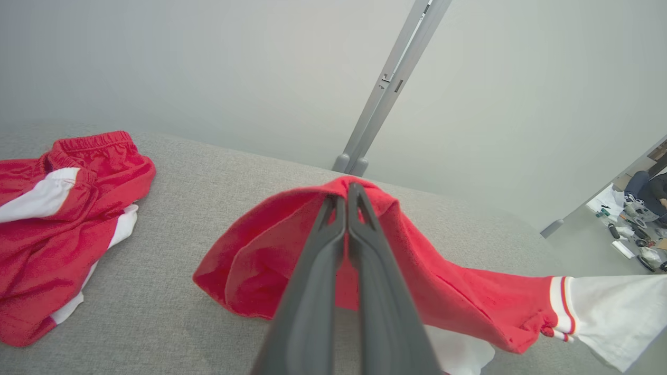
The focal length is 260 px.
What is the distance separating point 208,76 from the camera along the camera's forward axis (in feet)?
1.945

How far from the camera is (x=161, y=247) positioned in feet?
0.880

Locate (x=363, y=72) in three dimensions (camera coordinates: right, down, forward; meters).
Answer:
(0.075, -0.290, 0.631)

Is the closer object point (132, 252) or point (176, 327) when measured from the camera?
point (176, 327)

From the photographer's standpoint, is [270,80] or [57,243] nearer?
[57,243]

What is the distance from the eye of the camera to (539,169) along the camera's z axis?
927mm

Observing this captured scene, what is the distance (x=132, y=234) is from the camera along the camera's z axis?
0.267 metres

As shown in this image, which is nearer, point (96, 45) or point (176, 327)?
point (176, 327)

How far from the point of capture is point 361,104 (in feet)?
2.270

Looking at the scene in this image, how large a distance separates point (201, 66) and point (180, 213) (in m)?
0.431

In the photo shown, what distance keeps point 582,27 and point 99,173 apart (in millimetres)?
1036

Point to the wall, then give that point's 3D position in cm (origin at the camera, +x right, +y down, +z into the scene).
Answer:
(154, 60), at (-40.1, -28.6, 55.5)

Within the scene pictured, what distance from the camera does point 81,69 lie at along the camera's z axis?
0.545 metres

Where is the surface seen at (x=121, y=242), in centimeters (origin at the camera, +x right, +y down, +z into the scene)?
(-21.5, 5.6, 25.7)

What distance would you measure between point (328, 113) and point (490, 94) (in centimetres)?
46.5

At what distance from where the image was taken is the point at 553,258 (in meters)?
0.575

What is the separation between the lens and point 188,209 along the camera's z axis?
31.2 centimetres

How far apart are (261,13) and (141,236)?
1.611 feet
